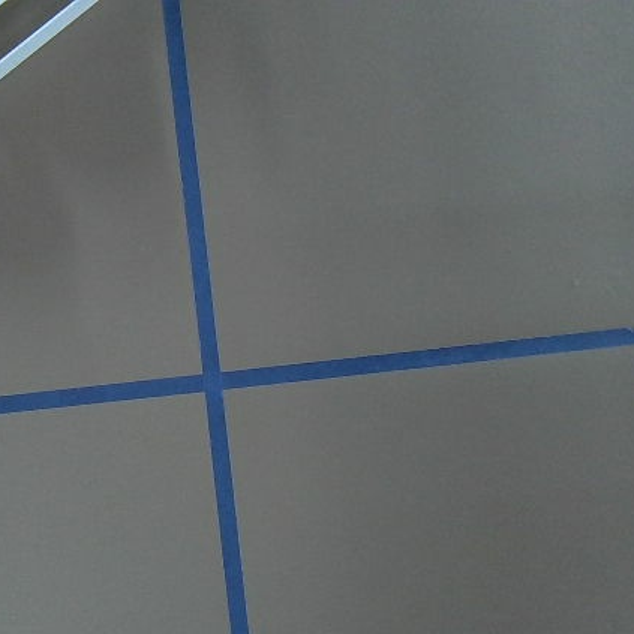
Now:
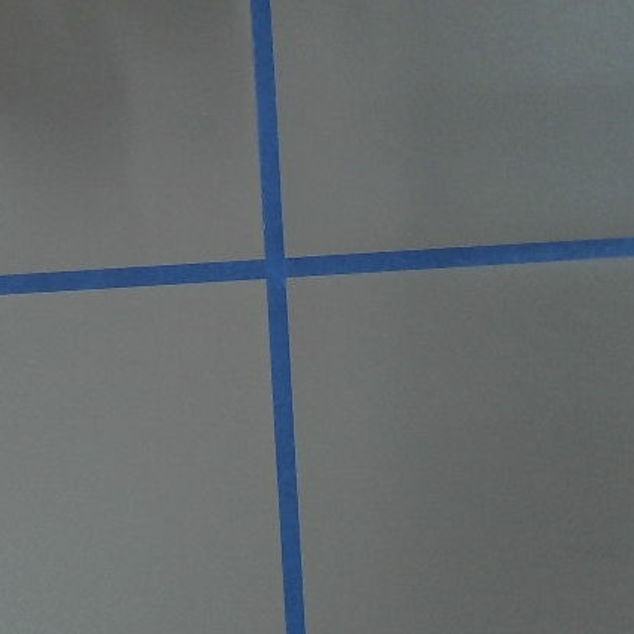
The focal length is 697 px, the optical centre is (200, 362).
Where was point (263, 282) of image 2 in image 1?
[202, 395]
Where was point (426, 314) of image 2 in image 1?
[349, 416]
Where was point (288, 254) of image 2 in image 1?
[223, 368]
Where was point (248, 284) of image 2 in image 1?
[188, 397]
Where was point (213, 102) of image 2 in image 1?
[149, 239]
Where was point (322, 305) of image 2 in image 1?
[256, 412]
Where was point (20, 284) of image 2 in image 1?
out of view
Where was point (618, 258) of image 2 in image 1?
[519, 358]
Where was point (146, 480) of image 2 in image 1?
[105, 579]
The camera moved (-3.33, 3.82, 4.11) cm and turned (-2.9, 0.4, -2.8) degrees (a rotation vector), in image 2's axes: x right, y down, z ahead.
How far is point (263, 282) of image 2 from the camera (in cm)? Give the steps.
Match in image 1: (202, 395)
Lens distortion: small
Corrected for the turn = (202, 395) rotated by (2.9, -0.4, 2.8) degrees = (196, 360)
Parallax in y = 360 − 282 = 78 px
Pixels from centre = 360 − 362 = -2 px
Depth = (focal length × move down − pixels from centre × move ahead) / parallax = (697 × 3.82 − (-2) × 4.11) / 78 = (2662.54 − (-8.22)) / 78 = 2670.76 / 78 = 34.2 cm
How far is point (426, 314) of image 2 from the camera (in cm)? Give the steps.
Match in image 1: (349, 416)
Lens distortion: small
Corrected for the turn = (349, 416) rotated by (2.9, -0.4, 2.8) degrees = (342, 388)
Parallax in x = 342 − 426 = -84 px
Pixels from centre = 342 − 200 = 142 px
Depth = (focal length × move right − pixels from centre × move ahead) / parallax = (697 × (-3.33) − 142 × 4.11) / (-84) = (-2321.01 − 583.62) / (-84) = -2904.63 / (-84) = 34.6 cm
